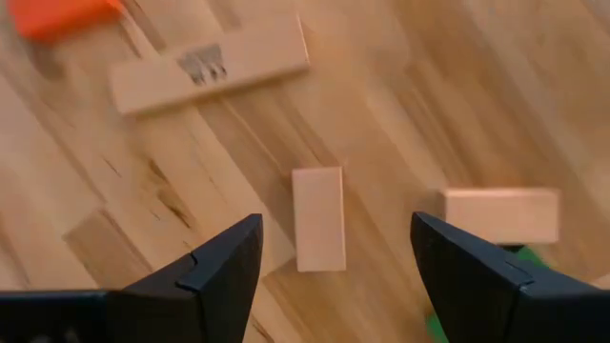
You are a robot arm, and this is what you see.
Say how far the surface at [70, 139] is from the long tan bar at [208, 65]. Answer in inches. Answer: 4.3 inches.
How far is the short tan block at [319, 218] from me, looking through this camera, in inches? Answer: 7.6 inches.
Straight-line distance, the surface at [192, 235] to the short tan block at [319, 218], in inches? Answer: 3.4 inches.
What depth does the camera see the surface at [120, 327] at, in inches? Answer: 1.5 inches.
